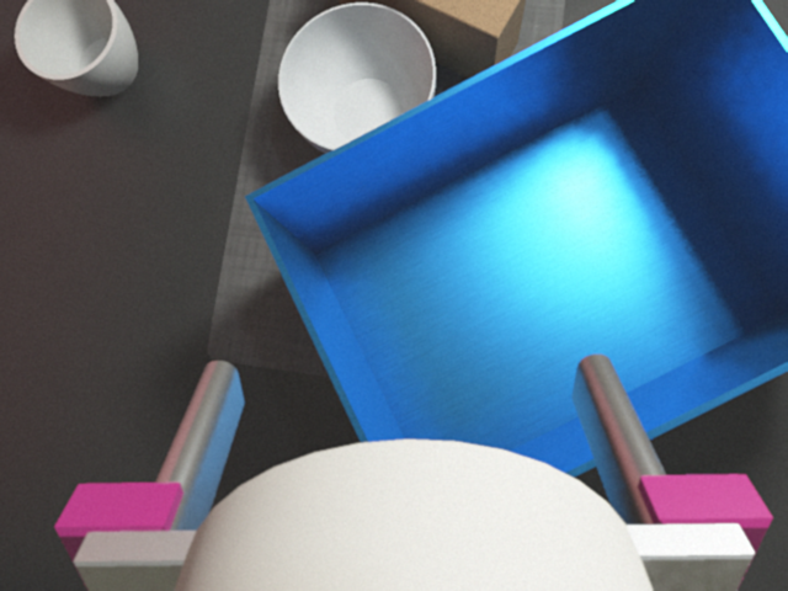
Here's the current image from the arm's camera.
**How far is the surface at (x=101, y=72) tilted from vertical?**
4°

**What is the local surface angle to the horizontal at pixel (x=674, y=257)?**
0°

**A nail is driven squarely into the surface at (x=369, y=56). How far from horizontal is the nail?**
42°

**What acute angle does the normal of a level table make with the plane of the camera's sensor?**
80°

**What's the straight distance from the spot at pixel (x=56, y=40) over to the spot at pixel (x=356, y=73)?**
242 mm

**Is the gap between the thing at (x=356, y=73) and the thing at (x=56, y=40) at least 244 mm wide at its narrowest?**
no

